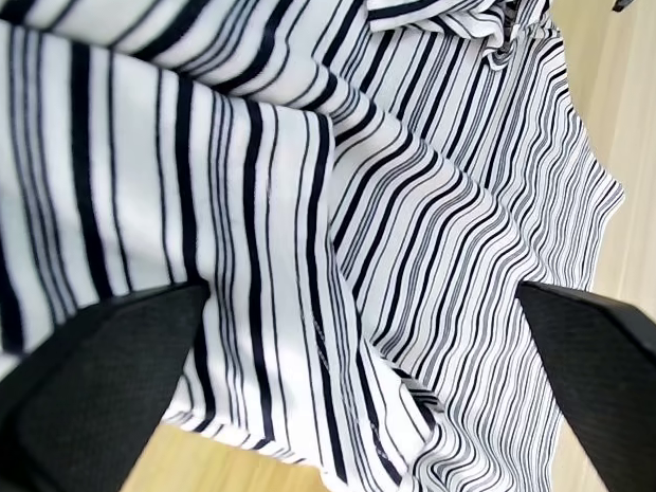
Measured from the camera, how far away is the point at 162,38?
89 millimetres

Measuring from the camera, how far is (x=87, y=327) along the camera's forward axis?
5.5cm

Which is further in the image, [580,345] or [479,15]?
[479,15]

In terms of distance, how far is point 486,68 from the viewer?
0.214 meters

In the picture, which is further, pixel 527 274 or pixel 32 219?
pixel 527 274

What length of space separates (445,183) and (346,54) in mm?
81

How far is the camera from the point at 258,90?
0.109 metres

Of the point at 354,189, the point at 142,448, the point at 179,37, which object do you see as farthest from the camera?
the point at 354,189

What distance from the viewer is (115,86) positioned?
8.4 centimetres

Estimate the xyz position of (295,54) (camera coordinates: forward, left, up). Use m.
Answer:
(0.112, 0.011, 0.064)

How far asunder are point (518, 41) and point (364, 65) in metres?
0.169

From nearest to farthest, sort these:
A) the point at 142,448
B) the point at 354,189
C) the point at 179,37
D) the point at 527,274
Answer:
1. the point at 142,448
2. the point at 179,37
3. the point at 354,189
4. the point at 527,274

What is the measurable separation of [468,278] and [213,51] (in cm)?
17.4

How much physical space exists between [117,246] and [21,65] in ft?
0.145

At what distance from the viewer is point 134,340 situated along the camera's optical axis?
0.204 ft

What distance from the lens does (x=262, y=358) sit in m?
0.106

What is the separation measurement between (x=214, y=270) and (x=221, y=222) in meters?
0.015

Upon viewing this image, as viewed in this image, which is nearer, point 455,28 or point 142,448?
point 142,448

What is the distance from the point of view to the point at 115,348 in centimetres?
5.8

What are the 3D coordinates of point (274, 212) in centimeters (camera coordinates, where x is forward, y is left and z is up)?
(10.9, 1.8, 1.1)

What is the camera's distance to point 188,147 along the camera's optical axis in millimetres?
95

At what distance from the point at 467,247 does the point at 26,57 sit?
199mm

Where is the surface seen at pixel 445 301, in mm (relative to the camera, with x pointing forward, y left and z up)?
(184, -69, -32)
